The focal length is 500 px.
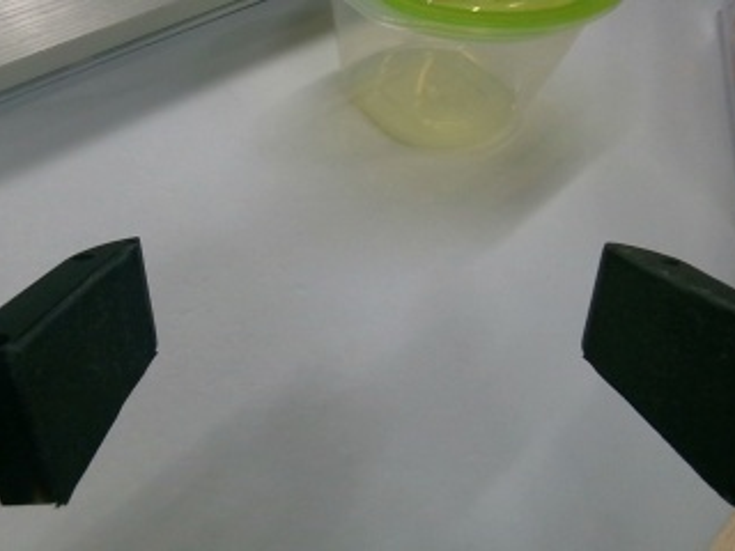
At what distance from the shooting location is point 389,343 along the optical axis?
150 mm

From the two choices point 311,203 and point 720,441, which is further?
point 311,203

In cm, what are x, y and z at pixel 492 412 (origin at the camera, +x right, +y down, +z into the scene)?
(3.5, 3.8, 14.2)

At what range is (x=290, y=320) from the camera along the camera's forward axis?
0.150 meters

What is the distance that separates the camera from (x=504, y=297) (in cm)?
16.5

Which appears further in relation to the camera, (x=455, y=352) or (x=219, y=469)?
(x=455, y=352)

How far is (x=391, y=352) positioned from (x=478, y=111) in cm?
12.2

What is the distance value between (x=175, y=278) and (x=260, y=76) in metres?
0.108

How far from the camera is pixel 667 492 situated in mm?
136

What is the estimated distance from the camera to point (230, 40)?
22.7cm

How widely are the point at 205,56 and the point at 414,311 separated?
153 mm

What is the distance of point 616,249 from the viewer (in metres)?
0.092

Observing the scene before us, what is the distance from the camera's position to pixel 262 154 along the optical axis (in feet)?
0.619

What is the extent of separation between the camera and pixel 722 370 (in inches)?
2.85

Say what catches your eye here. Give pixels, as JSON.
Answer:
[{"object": "green-lidded tub", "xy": [446, 70]}]

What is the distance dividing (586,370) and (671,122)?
0.140 metres

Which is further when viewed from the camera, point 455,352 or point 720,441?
point 455,352

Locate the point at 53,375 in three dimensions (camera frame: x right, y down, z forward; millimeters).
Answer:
(-43, 14, 66)
